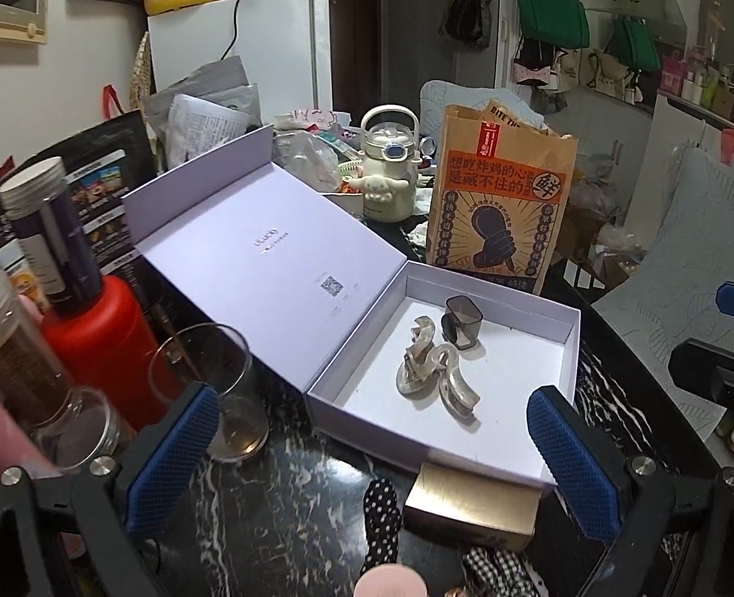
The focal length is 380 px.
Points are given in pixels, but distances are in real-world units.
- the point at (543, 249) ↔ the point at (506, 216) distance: 6.3 centimetres
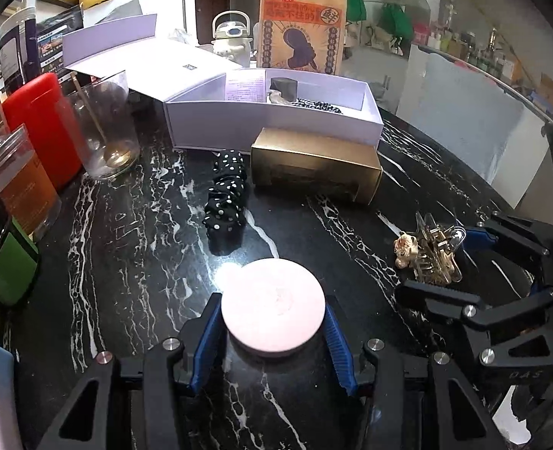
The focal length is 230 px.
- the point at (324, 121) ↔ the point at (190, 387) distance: 20.4 centimetres
